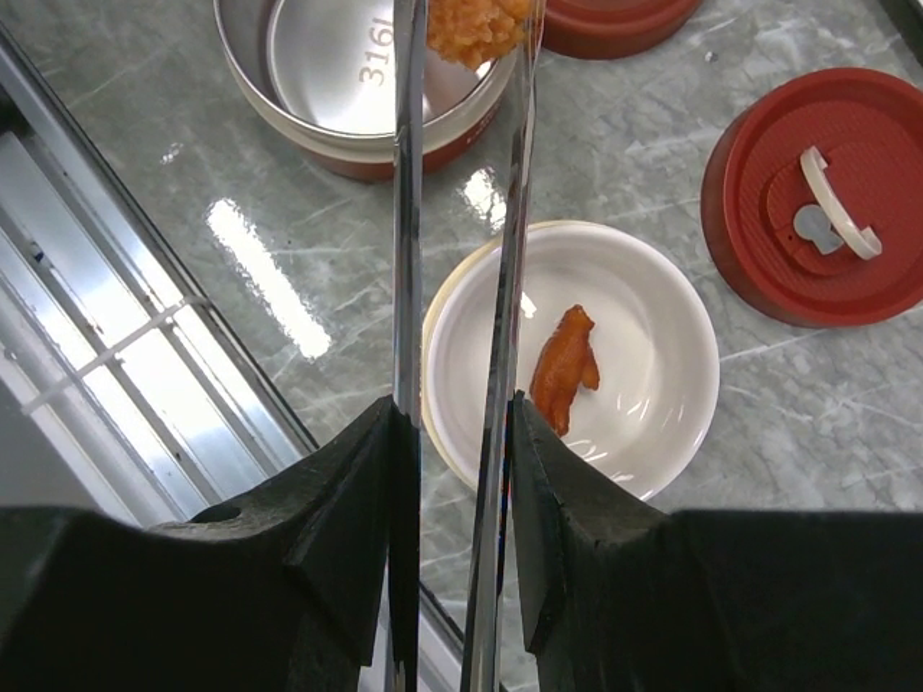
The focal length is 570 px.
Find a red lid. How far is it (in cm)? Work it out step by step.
Location: (860, 116)
Edge pixels: (811, 74), (811, 325)
Apparent size = 325 - 74 = 251 px
Actual size: about 11.1 cm
Depth = focal length * actual size / apparent size = 570 * 11.1 / 251 = 25.2 cm
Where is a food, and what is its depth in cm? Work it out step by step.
Location: (566, 366)
Edge pixels: (543, 353), (598, 388)
Apparent size = sqrt((598 - 543)^2 + (388 - 353)^2) = 65 px
Actual size: about 2.7 cm
Depth = focal length * actual size / apparent size = 570 * 2.7 / 65 = 23.7 cm
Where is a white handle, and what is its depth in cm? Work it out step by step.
Location: (863, 241)
Edge pixels: (803, 154), (872, 257)
Apparent size = sqrt((872 - 803)^2 + (257 - 154)^2) = 124 px
Actual size: about 5.2 cm
Depth = focal length * actual size / apparent size = 570 * 5.2 / 124 = 23.9 cm
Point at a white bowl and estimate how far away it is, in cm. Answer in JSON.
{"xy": [639, 428], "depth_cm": 24.5}
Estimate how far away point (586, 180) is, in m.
0.26
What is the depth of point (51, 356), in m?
0.25
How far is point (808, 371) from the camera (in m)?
0.27
